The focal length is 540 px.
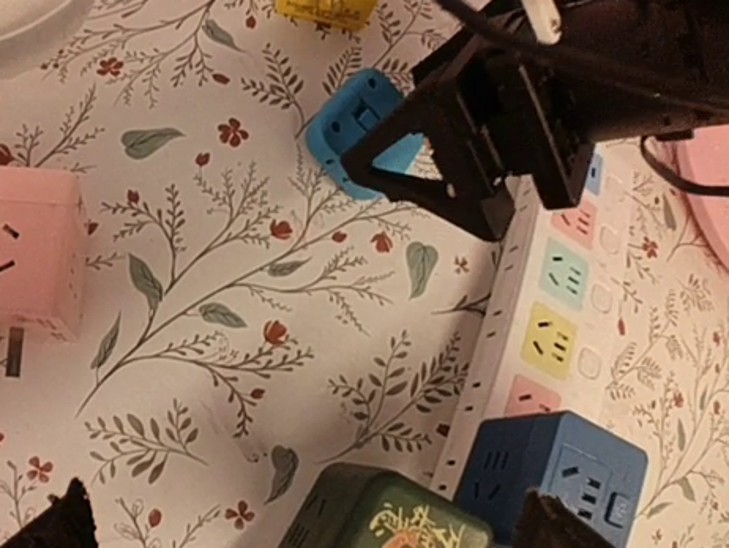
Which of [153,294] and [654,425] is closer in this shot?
[153,294]

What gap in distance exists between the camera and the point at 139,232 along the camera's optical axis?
0.243 metres

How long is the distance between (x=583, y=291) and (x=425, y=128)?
16.4cm

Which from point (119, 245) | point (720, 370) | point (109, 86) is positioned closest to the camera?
point (119, 245)

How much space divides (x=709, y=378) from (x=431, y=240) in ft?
0.883

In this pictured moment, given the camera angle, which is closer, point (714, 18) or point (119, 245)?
point (714, 18)

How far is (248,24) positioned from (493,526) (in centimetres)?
30.0

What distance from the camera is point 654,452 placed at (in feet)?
1.067

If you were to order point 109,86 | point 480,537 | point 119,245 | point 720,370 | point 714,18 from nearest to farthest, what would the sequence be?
point 714,18
point 480,537
point 119,245
point 109,86
point 720,370

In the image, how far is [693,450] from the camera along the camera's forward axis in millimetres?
341

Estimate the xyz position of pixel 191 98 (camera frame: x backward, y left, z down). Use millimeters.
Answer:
(-273, 93, -96)

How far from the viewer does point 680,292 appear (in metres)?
0.380

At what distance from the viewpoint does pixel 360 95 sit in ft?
0.913

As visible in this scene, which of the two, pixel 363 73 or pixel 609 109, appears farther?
pixel 363 73

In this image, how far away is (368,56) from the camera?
1.075 ft

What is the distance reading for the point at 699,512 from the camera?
1.083 feet

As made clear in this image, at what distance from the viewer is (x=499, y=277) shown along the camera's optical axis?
0.303 meters

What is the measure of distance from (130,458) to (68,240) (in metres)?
0.101

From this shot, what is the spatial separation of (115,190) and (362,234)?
0.130 meters

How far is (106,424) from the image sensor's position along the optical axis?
0.699ft

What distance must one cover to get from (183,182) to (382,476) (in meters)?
0.174

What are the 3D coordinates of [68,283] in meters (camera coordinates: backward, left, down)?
(-0.184, 0.113, 0.004)

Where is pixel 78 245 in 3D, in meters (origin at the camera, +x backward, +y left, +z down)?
(-0.201, 0.118, -0.011)
